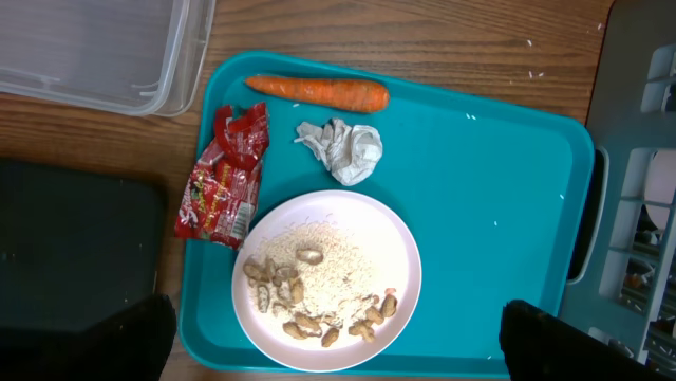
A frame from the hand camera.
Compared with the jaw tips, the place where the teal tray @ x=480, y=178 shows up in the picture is higher.
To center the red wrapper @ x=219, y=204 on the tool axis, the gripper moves 105 millimeters to the left and 71 millimeters down.
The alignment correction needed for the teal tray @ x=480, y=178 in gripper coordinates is 153 millimeters to the right and 78 millimeters down.
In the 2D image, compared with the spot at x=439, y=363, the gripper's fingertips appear higher.
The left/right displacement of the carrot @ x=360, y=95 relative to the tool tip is 20 millimeters to the right.
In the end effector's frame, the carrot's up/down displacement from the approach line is 14 millimeters up.
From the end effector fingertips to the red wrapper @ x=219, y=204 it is 232 millimeters.
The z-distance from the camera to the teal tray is 369 millimeters.
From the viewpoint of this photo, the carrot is 306 millimeters away.
